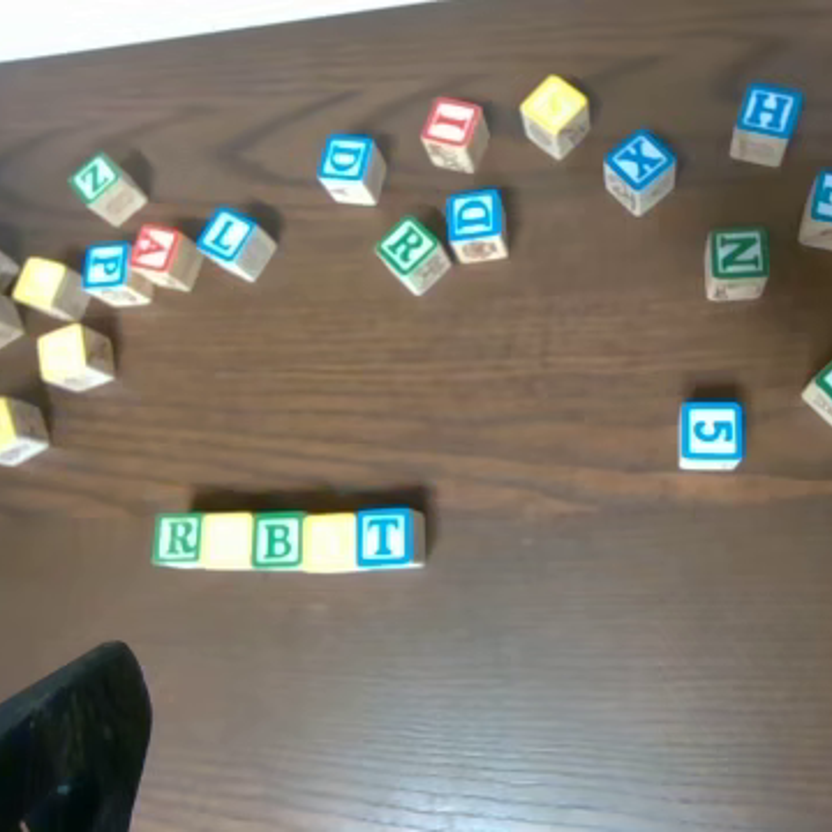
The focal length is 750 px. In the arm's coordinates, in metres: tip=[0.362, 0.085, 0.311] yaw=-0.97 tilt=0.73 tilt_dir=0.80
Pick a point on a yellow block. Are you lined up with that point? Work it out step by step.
Yellow block: at (329, 528)
Spot straight below the gripper: (609, 646)
Error right in the picture ≈ -0.147 m
Error up in the picture ≈ 0.060 m
Picture right, in the arm's axes = (cos(yaw), sin(yaw)) = (cos(-0.97), sin(-0.97)) = (0.565, -0.825)
Picture up, in the arm's axes = (-sin(yaw), cos(yaw)) = (0.825, 0.565)
Move = error right · picture right + error up · picture up = -0.147 · (0.565, -0.825) + 0.060 · (0.825, 0.565) = (-0.034, 0.155) m
New position = tip + move = (0.362, 0.085) + (-0.034, 0.155) = (0.328, 0.240) m
Distance to move = √((-0.034)² + 0.155²) = 0.159 m
Lined up (within 0.02 m)? 0.159 ≥ 0.02, so no
